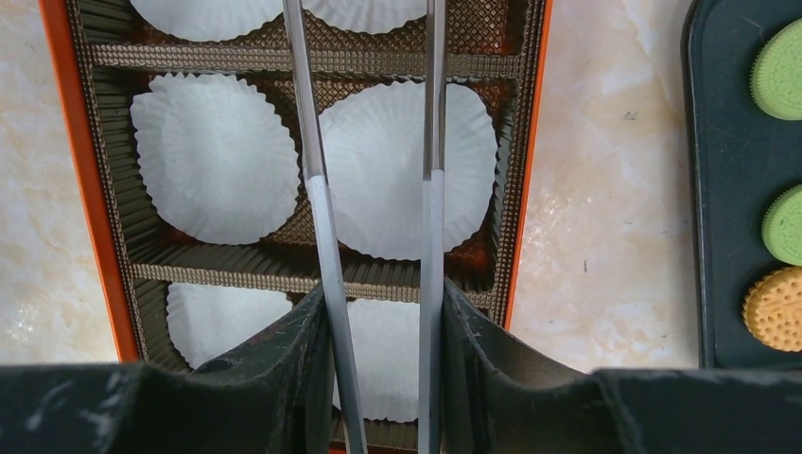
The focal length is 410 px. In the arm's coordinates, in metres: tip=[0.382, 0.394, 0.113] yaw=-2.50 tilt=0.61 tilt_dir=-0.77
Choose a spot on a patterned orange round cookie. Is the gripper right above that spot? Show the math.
Patterned orange round cookie: pixel (773, 306)
Going straight down, the gripper lands at: (408, 229)
Gap right in the image ≈ 0.196 m
Gap up in the image ≈ -0.034 m
Image right, in the arm's axes = (cos(yaw), sin(yaw)) = (cos(-2.50), sin(-2.50)) = (-0.801, -0.598)
Image up, in the arm's axes = (-sin(yaw), cos(yaw)) = (0.598, -0.801)
Move = gap right · image right + gap up · image up = 0.196 · (-0.801, -0.598) + (-0.034) · (0.598, -0.801) = (-0.177, -0.090) m
New position = tip + move = (0.382, 0.394) + (-0.177, -0.090) = (0.205, 0.304) m
Length of the move = √((-0.177)² + (-0.090)²) = 0.199 m
Lined up (within 0.02 m)? 0.199 ≥ 0.02, so no
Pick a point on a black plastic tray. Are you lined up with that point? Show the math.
Black plastic tray: pixel (744, 144)
Going straight down, the gripper lands at: (408, 229)
Gap right in the image ≈ 0.167 m
Gap up in the image ≈ 0.050 m
Image right, in the arm's axes = (cos(yaw), sin(yaw)) = (cos(-2.50), sin(-2.50)) = (-0.801, -0.598)
Image up, in the arm's axes = (-sin(yaw), cos(yaw)) = (0.598, -0.801)
Move = gap right · image right + gap up · image up = 0.167 · (-0.801, -0.598) + 0.050 · (0.598, -0.801) = (-0.104, -0.140) m
New position = tip + move = (0.382, 0.394) + (-0.104, -0.140) = (0.278, 0.254) m
Length of the move = √((-0.104)² + (-0.140)²) = 0.174 m
Lined up (within 0.02 m)? 0.174 ≥ 0.02, so no
